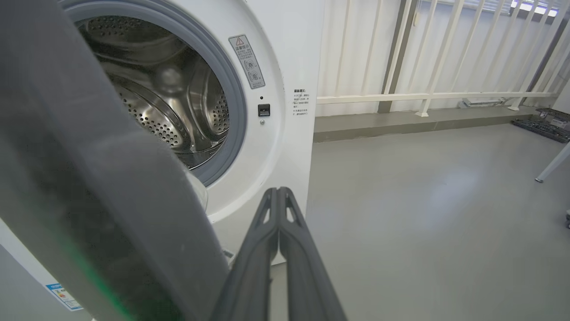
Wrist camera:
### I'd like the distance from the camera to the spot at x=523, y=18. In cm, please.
143.7 cm

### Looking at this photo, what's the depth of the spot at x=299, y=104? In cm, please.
38.6 cm

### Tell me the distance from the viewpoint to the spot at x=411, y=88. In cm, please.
150.5 cm

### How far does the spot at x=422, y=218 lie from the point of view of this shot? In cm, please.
79.5 cm

